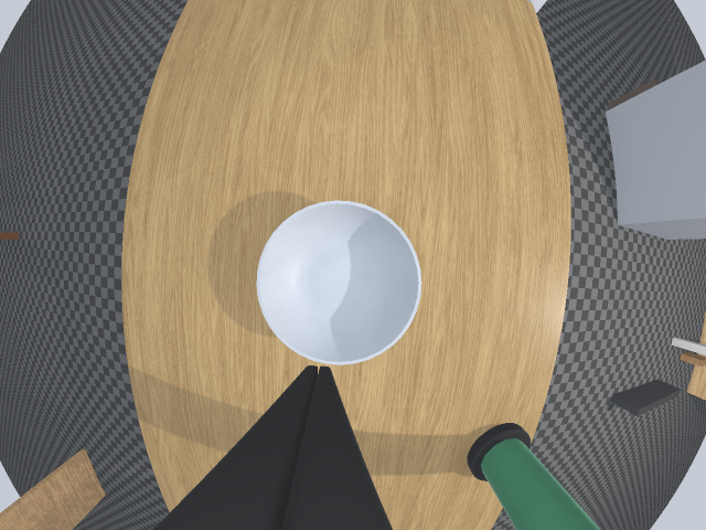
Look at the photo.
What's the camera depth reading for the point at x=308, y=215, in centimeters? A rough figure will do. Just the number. 25
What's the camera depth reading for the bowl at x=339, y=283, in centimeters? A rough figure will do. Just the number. 29
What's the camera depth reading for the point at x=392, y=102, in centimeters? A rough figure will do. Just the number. 28
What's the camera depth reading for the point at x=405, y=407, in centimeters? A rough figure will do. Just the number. 30
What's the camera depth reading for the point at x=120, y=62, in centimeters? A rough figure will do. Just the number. 88
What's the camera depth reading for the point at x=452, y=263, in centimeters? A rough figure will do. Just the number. 29
